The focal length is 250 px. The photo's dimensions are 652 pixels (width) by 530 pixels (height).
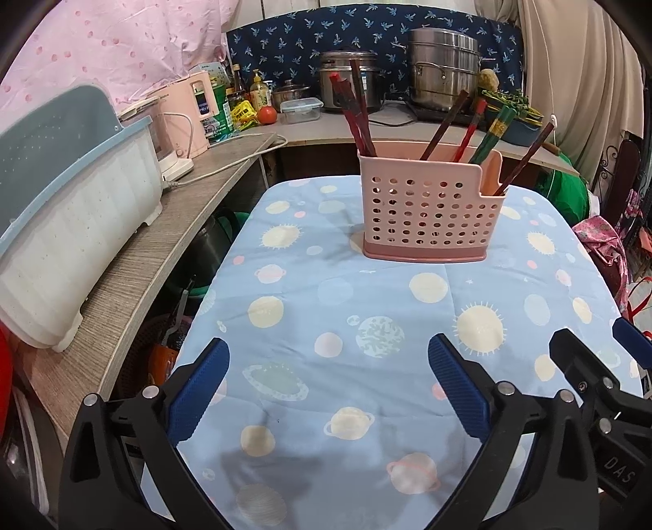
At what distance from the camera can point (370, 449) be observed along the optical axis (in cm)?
17.7

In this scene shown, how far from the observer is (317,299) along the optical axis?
11.99 inches

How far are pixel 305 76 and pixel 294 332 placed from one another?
1.215 metres

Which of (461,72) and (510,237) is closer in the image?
(510,237)

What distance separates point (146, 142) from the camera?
0.293 metres

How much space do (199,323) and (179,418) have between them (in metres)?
0.268

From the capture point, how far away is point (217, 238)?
23.84 inches

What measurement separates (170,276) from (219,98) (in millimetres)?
578

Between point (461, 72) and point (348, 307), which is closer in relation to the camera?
point (348, 307)

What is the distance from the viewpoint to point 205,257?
576 mm

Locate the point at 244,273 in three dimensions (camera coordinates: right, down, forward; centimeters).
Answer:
(-11.9, 1.3, 34.9)

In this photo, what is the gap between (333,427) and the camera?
197 mm

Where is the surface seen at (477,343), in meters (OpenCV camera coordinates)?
(0.168, 0.088, 0.232)

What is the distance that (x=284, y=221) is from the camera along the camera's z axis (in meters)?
0.430

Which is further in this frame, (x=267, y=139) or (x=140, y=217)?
(x=267, y=139)

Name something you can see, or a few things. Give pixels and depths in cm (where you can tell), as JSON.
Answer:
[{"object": "wooden counter", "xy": [171, 241], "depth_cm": 31.9}, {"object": "pink kettle", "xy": [192, 114]}, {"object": "blue planet-print tablecloth", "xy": [326, 310], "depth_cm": 29.2}, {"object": "pink perforated utensil holder", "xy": [432, 208], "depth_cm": 27.0}]

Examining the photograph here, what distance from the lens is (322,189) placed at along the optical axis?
497 mm

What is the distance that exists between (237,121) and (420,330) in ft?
3.242
